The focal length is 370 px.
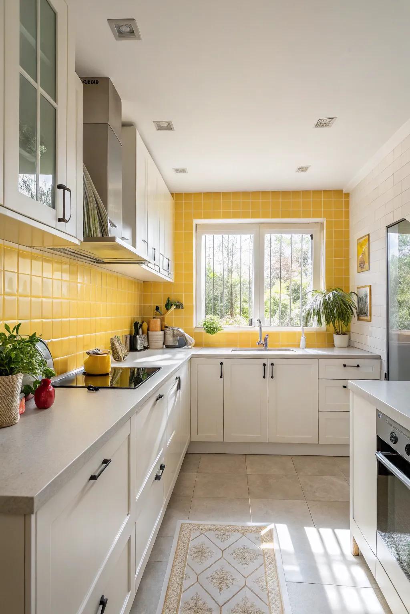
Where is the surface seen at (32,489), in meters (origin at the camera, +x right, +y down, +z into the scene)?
(-0.34, 0.36, 0.73)

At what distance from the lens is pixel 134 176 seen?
2342 mm

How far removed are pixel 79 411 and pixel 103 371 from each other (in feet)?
2.42

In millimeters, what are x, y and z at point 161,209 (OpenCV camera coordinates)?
(-372, -835, 3170)

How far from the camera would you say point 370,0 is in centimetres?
147

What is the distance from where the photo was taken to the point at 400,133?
2.54 m

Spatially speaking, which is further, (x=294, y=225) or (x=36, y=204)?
(x=294, y=225)

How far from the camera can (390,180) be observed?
279cm

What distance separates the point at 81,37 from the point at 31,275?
3.60 feet

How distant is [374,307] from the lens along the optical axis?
314 centimetres

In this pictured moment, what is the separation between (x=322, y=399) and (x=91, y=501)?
2601mm

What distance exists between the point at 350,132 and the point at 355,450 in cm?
208

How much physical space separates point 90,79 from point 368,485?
242 cm

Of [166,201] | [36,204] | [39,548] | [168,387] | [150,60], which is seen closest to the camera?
[39,548]

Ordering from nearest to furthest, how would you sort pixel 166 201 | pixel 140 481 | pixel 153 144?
1. pixel 140 481
2. pixel 153 144
3. pixel 166 201

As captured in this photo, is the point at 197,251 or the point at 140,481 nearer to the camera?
the point at 140,481

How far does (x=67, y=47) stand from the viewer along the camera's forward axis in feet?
4.58

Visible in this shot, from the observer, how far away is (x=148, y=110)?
229 centimetres

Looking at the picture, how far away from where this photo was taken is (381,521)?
150 cm

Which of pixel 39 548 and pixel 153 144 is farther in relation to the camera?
pixel 153 144

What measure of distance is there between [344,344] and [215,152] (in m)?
2.16

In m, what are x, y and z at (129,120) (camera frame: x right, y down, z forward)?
(-0.49, -1.21, 2.39)

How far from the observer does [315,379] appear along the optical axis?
323 centimetres
